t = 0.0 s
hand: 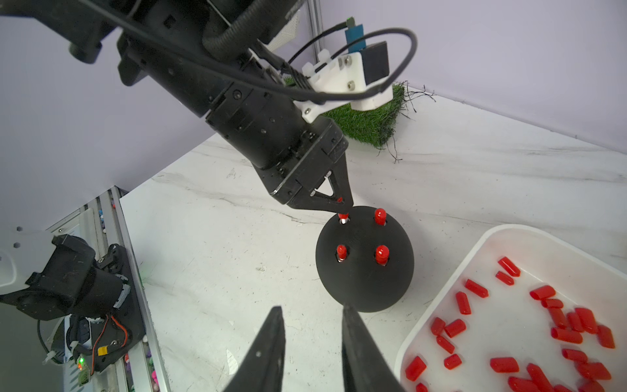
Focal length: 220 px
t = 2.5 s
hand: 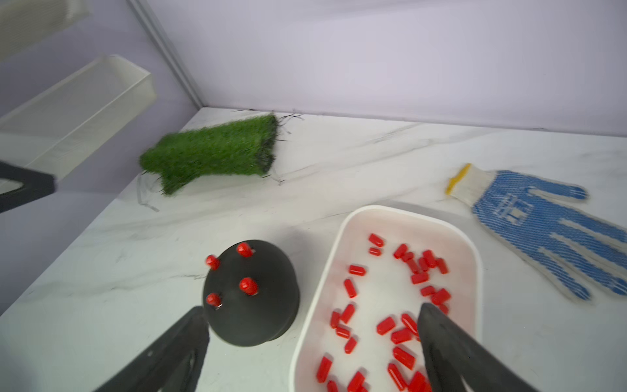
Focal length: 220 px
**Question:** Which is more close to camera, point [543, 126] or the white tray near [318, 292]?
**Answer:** white tray near [318, 292]

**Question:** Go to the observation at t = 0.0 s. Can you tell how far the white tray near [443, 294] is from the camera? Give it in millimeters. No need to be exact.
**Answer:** 233

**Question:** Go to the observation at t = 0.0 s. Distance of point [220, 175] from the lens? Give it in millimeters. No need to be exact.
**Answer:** 517

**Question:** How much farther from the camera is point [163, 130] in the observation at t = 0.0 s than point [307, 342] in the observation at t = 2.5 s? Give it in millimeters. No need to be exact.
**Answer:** 340

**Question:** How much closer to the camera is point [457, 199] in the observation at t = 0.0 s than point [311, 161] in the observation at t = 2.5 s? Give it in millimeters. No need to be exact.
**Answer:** 125

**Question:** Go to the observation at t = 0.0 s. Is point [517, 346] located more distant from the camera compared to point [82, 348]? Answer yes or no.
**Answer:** no

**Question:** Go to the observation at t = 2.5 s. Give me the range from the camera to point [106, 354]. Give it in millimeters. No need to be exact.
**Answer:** 348

